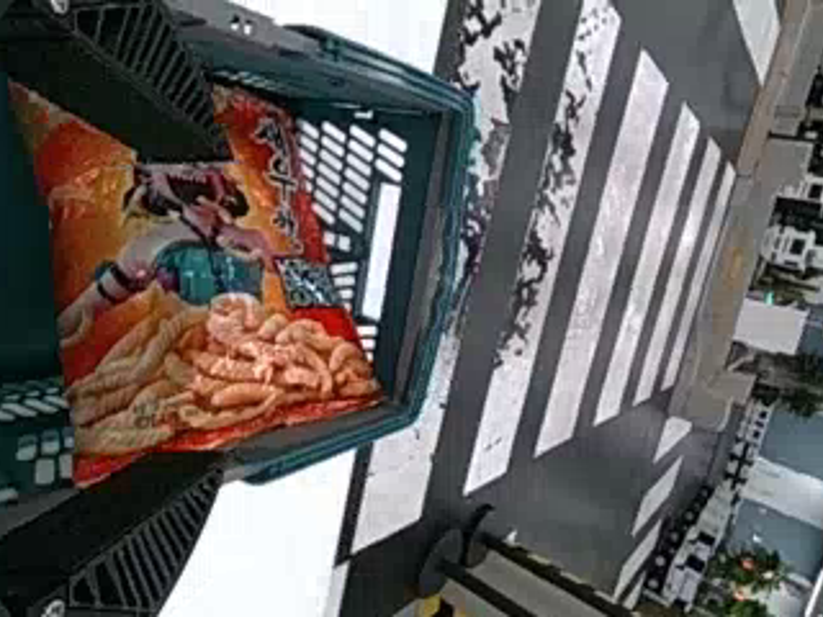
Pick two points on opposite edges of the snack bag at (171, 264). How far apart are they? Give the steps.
Actual size ≈ 14.0 cm
Edge pixels: (56, 284), (320, 240)
Size in pixels = √((320 − 56)² + (284 − 240)²) = 268 px
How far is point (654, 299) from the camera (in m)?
4.240
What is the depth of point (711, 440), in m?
10.329
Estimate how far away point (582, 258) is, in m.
2.901
